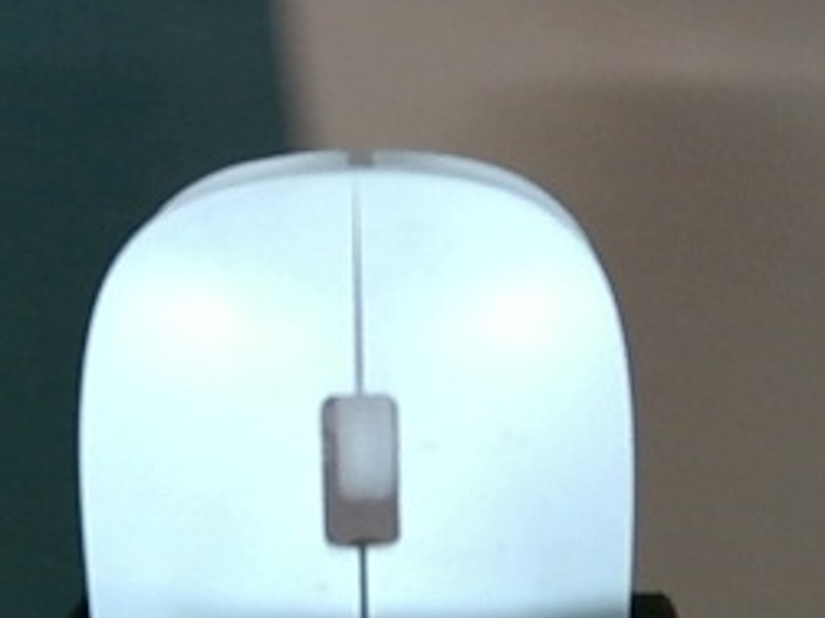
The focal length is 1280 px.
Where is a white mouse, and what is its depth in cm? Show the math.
Position in the image: (359, 412)
Edges: (90, 571), (629, 571)
Size in the image = 629 − 90 = 539 px
True size ≈ 5.5 cm
Distance = focal length × true size ÷ size in the image = 1280 × 5.5 ÷ 539 = 13.1 cm
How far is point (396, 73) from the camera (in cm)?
22.1
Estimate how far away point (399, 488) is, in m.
0.126
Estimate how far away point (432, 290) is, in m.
0.124
